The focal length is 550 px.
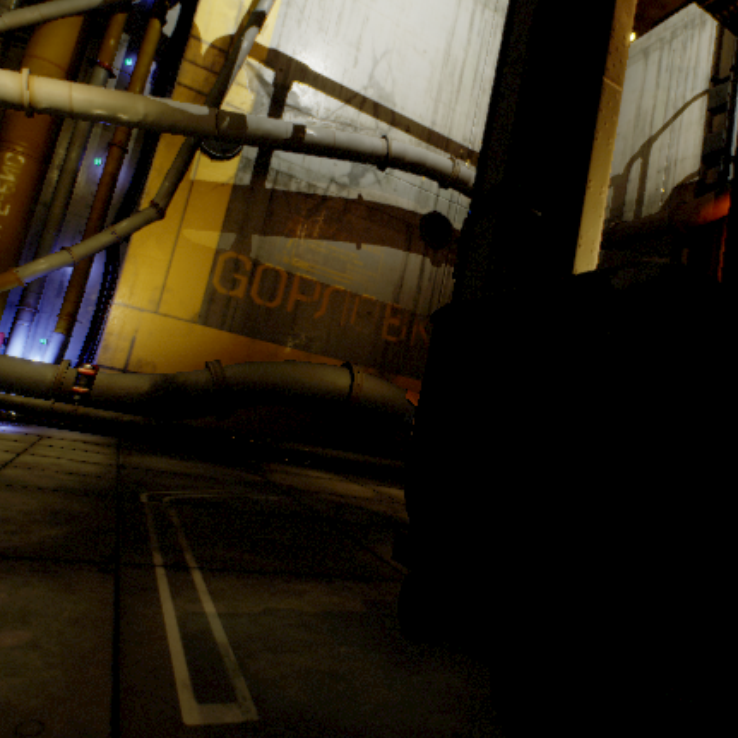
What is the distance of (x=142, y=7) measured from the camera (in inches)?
393

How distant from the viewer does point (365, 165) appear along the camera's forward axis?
11179 mm

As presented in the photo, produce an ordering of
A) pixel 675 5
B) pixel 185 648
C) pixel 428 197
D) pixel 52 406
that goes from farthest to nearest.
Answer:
pixel 428 197 > pixel 675 5 > pixel 52 406 > pixel 185 648

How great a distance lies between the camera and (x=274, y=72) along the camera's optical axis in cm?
1046

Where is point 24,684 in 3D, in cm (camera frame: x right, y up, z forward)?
(-85, -78, 147)

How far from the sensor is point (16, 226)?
8.72 metres

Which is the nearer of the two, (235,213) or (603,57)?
(603,57)

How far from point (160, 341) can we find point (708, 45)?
41.7 ft

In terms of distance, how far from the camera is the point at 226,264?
1008 centimetres

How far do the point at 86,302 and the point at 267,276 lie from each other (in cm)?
302

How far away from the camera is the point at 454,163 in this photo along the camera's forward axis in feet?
34.6

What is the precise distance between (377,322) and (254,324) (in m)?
2.49

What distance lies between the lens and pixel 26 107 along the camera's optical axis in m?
7.91

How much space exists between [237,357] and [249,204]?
9.27ft

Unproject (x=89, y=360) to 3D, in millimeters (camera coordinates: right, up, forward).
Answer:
(-4650, 168, 9642)

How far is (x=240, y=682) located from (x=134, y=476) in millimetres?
3560

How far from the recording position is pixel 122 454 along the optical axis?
610 centimetres

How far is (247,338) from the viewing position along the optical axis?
10.2 m

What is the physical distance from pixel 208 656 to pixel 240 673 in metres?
0.14

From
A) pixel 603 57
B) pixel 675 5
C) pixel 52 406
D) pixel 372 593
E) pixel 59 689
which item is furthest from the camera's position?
pixel 675 5

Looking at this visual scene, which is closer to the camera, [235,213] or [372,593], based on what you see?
[372,593]

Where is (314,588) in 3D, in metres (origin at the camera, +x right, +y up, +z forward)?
(-0.25, -1.03, 2.65)

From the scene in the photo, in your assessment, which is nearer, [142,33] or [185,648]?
[185,648]
